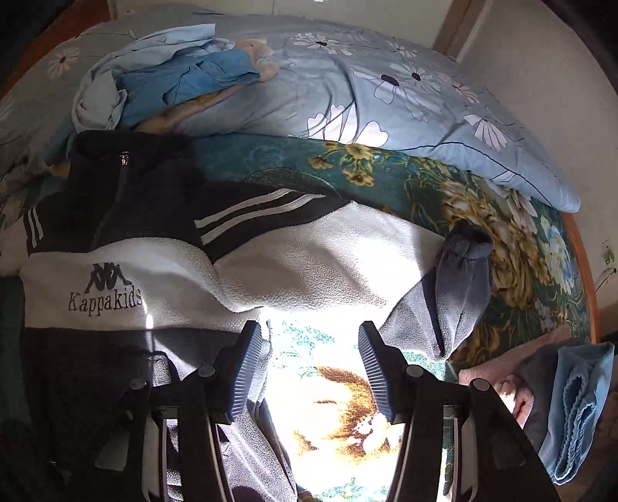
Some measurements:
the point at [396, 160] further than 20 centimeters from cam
Yep.
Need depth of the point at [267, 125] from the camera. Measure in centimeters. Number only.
30.5
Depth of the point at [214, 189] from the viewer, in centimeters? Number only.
24.8
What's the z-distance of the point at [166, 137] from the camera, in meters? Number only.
0.255
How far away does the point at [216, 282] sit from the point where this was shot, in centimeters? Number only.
18.4
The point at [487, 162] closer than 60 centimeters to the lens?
Yep.
